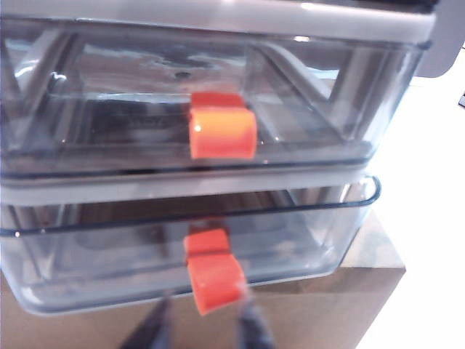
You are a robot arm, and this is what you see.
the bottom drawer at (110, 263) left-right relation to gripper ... Left
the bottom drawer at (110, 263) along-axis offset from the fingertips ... 0.8 inches
